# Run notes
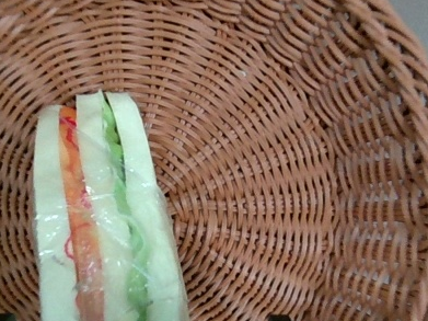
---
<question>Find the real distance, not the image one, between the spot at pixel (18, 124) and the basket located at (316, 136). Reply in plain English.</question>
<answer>A straight line from the spot at pixel (18, 124) to the basket located at (316, 136) would be 15.6 centimeters long.</answer>
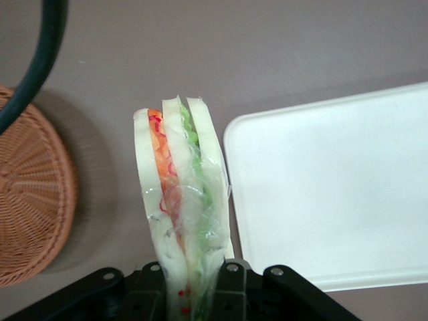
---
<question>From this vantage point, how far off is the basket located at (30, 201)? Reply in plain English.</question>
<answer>From the viewpoint of this photo, the basket located at (30, 201) is 39.0 centimeters away.</answer>
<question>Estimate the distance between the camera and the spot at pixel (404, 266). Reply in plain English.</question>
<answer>From the lens, the spot at pixel (404, 266) is about 36.0 centimeters away.</answer>
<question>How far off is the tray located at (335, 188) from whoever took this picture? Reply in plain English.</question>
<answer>The estimated depth of the tray located at (335, 188) from the camera is 35.7 centimeters.</answer>
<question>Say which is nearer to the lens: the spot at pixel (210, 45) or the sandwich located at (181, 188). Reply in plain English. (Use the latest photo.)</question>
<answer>Looking at the spot at pixel (210, 45) and the sandwich located at (181, 188), the camera sits closer to the sandwich located at (181, 188).</answer>
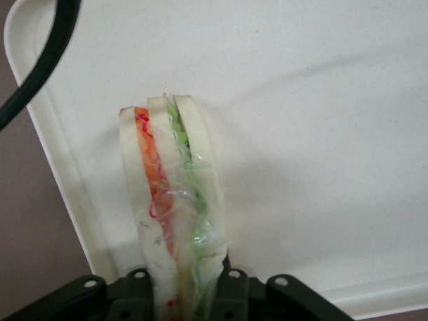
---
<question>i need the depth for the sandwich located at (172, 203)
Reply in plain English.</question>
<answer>The sandwich located at (172, 203) is at a depth of 11.9 centimeters.</answer>
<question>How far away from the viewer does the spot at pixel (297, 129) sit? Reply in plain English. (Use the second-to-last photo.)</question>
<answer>Looking through the camera, the spot at pixel (297, 129) is about 35.2 centimeters away.</answer>
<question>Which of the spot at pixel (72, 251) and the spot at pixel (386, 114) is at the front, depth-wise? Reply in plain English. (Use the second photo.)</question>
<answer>When the spot at pixel (72, 251) and the spot at pixel (386, 114) are compared by distance to the camera, the closer is the spot at pixel (386, 114).</answer>
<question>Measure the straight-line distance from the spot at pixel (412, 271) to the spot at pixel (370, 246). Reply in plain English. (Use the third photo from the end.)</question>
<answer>The estimated distance from the spot at pixel (370, 246) to the spot at pixel (412, 271) is 2.2 centimeters.</answer>
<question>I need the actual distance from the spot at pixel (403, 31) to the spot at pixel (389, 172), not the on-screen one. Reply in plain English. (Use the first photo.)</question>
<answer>As the crow flies, the spot at pixel (403, 31) to the spot at pixel (389, 172) is 6.3 centimeters.</answer>
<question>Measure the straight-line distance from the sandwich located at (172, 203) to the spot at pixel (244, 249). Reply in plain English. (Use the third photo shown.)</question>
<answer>The Euclidean distance from the sandwich located at (172, 203) to the spot at pixel (244, 249) measures 9.9 centimeters.</answer>
